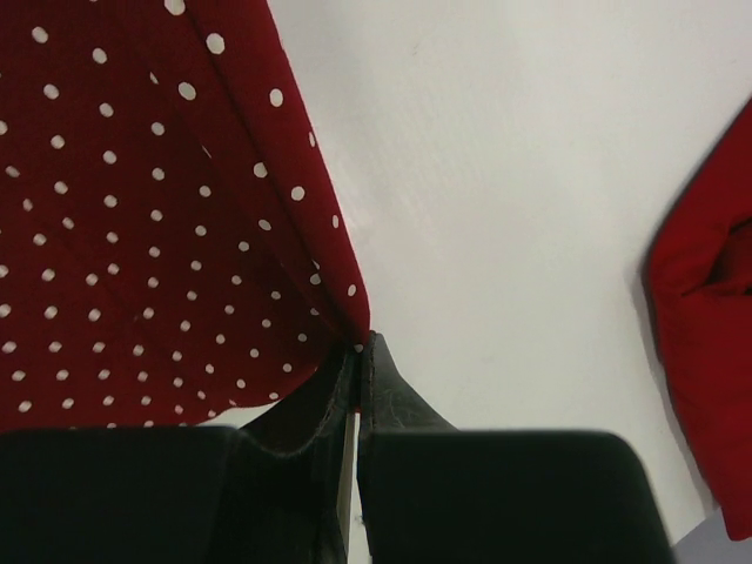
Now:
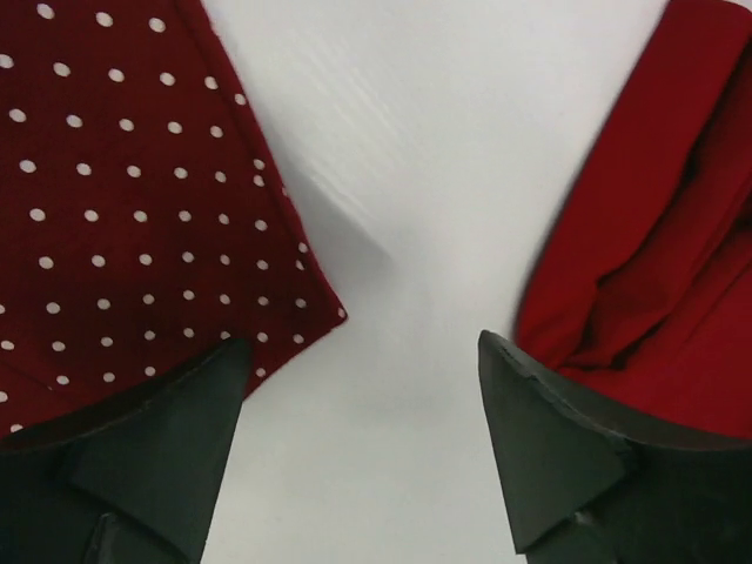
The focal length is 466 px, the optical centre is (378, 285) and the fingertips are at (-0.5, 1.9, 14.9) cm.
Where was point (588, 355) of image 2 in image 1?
[719, 285]
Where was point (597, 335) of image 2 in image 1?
[727, 270]
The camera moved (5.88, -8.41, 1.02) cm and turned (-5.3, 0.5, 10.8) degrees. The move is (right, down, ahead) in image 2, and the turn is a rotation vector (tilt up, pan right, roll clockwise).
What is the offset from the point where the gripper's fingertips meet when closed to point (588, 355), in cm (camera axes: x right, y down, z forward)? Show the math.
In image 1: (719, 285)
Lens distortion: small
Corrected for the turn = (719, 285) rotated by (5.3, -0.5, -10.8) degrees = (706, 178)
Shift in y = 178 − 355 = -177 px
Pixels from centre = 178 − 285 = -107 px
Depth = (focal length × move down − pixels from centre × move ahead) / shift = (466 × (-8.41) − (-107) × 1.02) / (-177) = (-3919.06 − (-109.14)) / (-177) = -3809.92 / (-177) = 21.5 cm
Right of the camera = (x − centre x) × depth / focal length = (588 − 378) × 21.5 / 466 = 9.7 cm
Down from the camera = (y − centre y) × depth / focal length = (355 − 285) × 21.5 / 466 = 3.2 cm
Offset = (right, down, depth) − fingertips = (9.7, 3.2, 21.5) − (-0.5, 1.9, 14.9) = (10.2, 1.3, 6.6) cm
Between the fingers? no
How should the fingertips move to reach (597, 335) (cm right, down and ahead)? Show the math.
In image 1: (727, 270)
Lens distortion: small
Corrected for the turn = (727, 270) rotated by (5.3, -0.5, -10.8) degrees = (712, 162)
Shift in y = 162 − 335 = -173 px
Pixels from centre = 162 − 285 = -123 px
Depth = (focal length × move down − pixels from centre × move ahead) / shift = (466 × (-8.41) − (-123) × 1.02) / (-173) = (-3919.06 − (-125.46)) / (-173) = -3793.6 / (-173) = 21.9 cm
Right of the camera = (x − centre x) × depth / focal length = (597 − 378) × 21.9 / 466 = 10.3 cm
Down from the camera = (y − centre y) × depth / focal length = (335 − 285) × 21.9 / 466 = 2.3 cm
Offset = (right, down, depth) − fingertips = (10.3, 2.3, 21.9) − (-0.5, 1.9, 14.9) = (10.8, 0.4, 7.0) cm
Between the fingers? no
